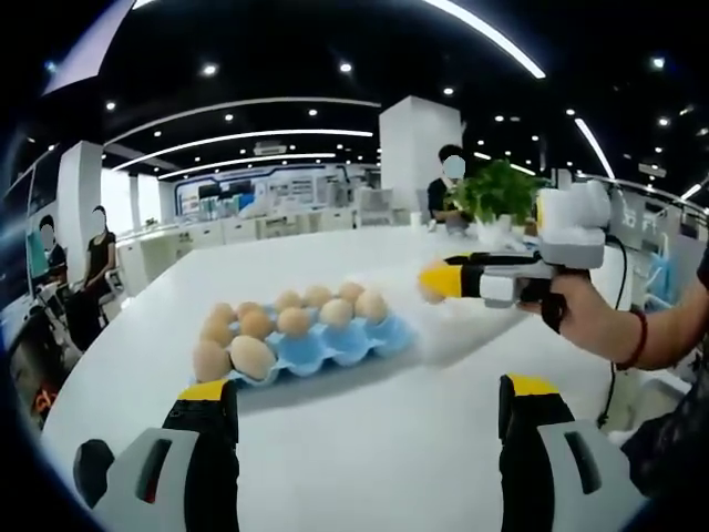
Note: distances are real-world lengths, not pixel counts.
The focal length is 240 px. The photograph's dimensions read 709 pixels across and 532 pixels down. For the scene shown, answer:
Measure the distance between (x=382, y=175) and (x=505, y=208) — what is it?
3.766 meters

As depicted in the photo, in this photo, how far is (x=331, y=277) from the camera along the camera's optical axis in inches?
20.71

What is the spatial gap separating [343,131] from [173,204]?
5.072 metres

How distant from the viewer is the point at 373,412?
7.08 inches

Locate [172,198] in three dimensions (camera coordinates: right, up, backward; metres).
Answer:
(-5.328, 2.015, -4.722)

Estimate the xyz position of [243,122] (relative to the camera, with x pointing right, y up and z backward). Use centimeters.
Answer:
(-251.0, 311.0, -372.6)

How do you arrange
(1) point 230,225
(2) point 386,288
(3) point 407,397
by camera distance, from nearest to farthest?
(3) point 407,397 → (2) point 386,288 → (1) point 230,225

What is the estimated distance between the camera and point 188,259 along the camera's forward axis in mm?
744

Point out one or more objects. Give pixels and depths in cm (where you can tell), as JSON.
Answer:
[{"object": "plant", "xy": [500, 194], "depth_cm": 69.0}, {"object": "tray", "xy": [332, 347]}, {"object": "egg", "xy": [431, 297]}, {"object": "table", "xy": [389, 444], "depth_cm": 14.6}]

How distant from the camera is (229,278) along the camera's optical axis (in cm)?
52.9

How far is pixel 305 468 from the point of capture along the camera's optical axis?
12.3 centimetres

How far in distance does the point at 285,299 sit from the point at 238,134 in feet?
18.364

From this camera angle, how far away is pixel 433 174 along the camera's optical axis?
3.409 m

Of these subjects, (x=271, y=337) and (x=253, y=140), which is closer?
(x=271, y=337)

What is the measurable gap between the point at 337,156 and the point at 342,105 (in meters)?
2.099

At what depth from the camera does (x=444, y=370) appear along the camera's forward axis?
0.227m

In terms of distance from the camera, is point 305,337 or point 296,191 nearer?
point 305,337

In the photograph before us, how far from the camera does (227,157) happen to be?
5.030 metres
